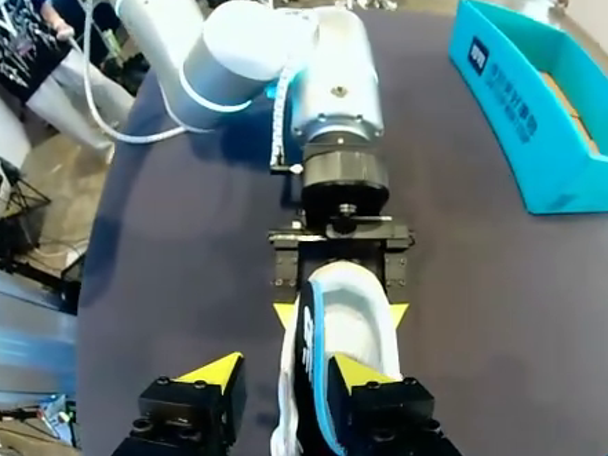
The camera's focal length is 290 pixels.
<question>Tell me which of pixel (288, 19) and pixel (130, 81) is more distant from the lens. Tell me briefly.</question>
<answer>The farther one is pixel (130, 81).</answer>
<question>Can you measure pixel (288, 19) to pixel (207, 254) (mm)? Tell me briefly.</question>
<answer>Roughly 285mm.</answer>
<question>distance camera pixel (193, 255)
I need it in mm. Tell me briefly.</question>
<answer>333mm or so.</answer>
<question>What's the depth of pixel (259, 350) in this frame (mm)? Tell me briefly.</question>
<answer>Depth: 281mm.</answer>
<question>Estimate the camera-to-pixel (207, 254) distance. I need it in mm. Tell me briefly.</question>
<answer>Approximately 332mm.</answer>
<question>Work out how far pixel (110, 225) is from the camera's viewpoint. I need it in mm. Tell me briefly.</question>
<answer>Approximately 369mm.</answer>
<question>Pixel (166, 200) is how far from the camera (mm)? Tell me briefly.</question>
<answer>About 373mm from the camera.</answer>
